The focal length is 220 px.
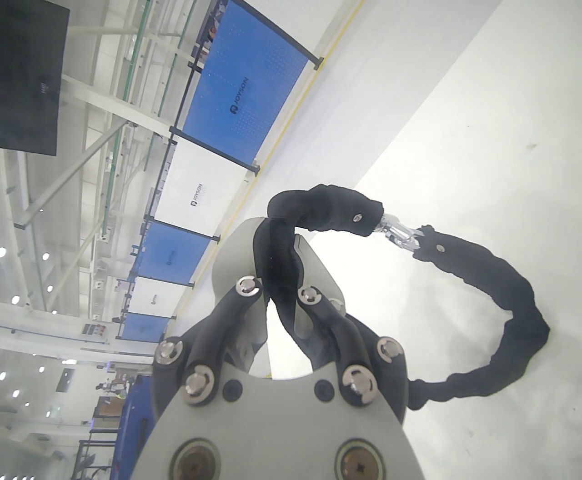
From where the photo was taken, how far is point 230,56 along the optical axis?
2.181 metres

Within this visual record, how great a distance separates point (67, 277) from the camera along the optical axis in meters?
4.453

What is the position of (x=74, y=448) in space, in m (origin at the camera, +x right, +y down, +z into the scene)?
(-4.174, 4.185, 3.754)

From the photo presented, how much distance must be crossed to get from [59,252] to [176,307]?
2.682 m

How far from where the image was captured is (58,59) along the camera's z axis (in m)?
1.933

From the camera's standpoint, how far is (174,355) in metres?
0.071

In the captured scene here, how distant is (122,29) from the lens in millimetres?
2976

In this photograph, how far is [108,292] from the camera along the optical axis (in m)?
4.720

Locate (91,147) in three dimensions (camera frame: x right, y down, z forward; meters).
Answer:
(-3.341, -1.617, 3.598)

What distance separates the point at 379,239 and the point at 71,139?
4.900m

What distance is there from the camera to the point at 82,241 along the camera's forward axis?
4.415m

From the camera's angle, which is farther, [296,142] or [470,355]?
[296,142]

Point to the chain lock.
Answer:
(500, 281)

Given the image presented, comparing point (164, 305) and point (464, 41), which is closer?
point (464, 41)

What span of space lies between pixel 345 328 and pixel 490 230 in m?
0.235

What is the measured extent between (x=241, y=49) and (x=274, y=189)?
1472mm

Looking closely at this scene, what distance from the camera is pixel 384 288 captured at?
29.2 centimetres

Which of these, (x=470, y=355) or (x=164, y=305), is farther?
(x=164, y=305)
